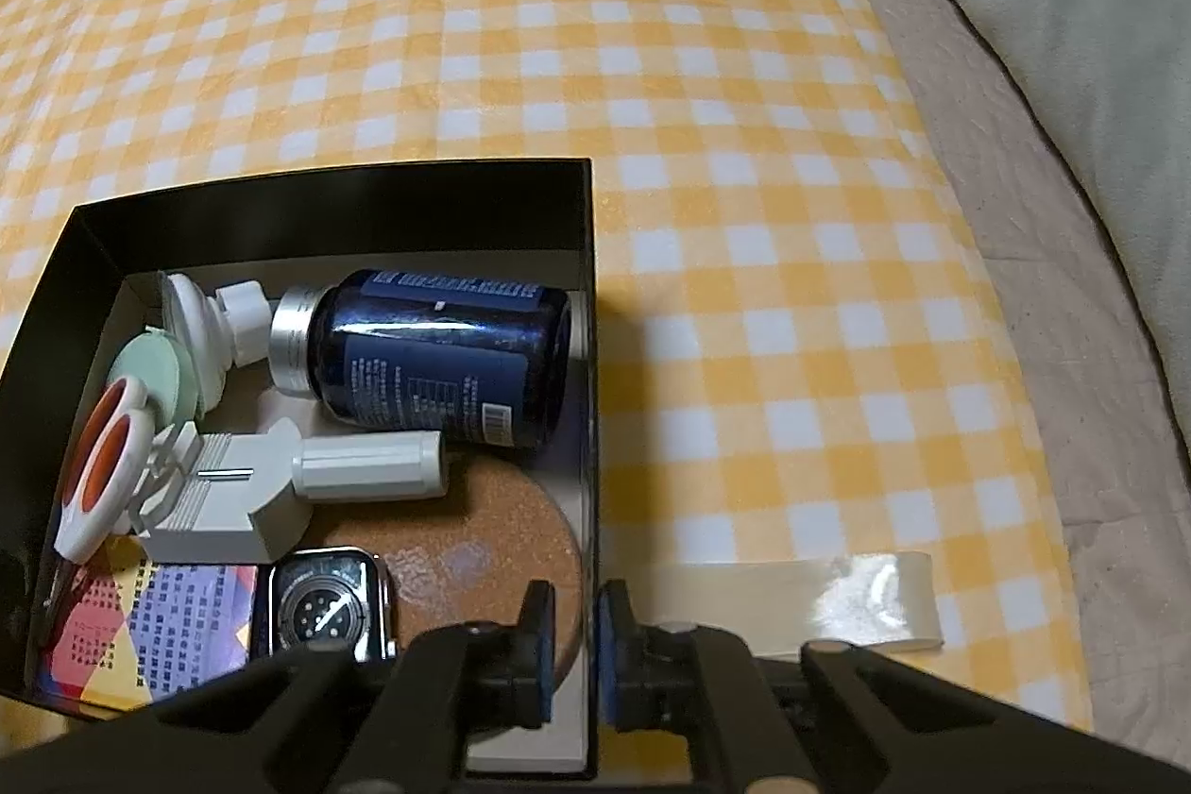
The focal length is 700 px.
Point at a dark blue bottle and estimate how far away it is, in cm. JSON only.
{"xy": [438, 356], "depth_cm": 19.7}
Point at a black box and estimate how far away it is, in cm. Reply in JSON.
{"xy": [341, 182], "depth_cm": 21.3}
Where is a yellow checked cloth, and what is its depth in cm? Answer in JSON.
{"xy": [471, 3], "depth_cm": 32.8}
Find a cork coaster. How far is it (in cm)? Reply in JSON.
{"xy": [492, 532], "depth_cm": 21.4}
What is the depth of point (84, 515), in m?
0.178
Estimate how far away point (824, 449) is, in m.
0.239
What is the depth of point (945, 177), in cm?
30.0
